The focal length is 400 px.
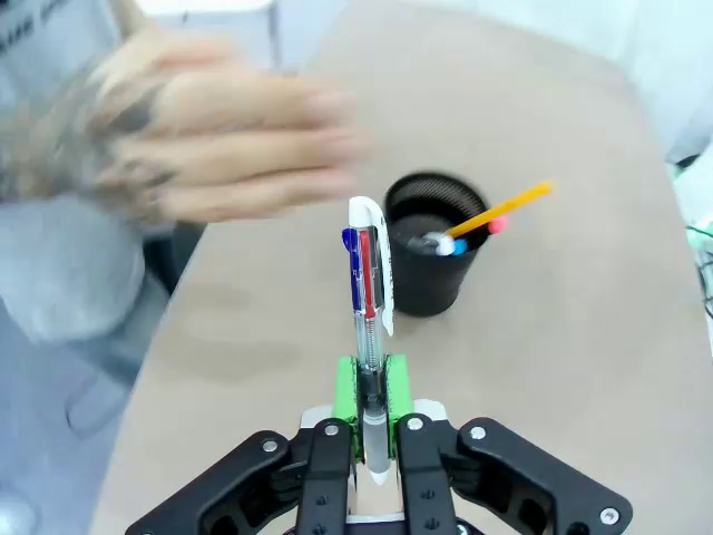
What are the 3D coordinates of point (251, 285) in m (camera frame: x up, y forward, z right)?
(0.001, 0.351, -0.102)

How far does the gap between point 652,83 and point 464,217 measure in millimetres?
1694

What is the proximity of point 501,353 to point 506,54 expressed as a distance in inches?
21.14

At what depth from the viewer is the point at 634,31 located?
1.104 metres

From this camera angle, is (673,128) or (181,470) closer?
(181,470)

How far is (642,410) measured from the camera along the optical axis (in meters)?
0.314

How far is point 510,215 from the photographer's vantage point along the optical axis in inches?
16.18

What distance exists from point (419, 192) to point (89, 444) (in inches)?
50.54

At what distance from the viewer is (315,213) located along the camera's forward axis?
394 mm

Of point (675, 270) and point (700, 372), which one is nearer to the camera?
point (700, 372)

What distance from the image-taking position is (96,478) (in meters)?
0.951

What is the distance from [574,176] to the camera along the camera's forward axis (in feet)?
1.473

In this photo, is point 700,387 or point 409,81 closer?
point 700,387

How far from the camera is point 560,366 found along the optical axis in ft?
1.093

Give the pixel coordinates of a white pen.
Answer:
[369,280]

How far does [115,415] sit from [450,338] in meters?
1.174

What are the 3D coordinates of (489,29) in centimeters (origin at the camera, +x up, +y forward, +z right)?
(48.4, 62.5, 23.6)

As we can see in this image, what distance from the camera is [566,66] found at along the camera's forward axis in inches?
23.38
